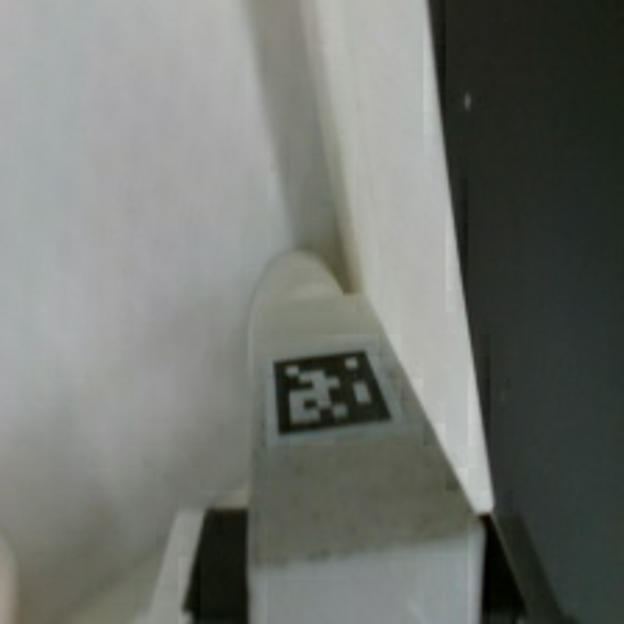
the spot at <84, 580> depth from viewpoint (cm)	14.5
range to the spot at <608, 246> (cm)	16.4
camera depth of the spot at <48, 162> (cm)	12.5
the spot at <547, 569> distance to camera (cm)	18.1
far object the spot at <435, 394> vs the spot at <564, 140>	spot at <564, 140>
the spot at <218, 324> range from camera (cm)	14.0
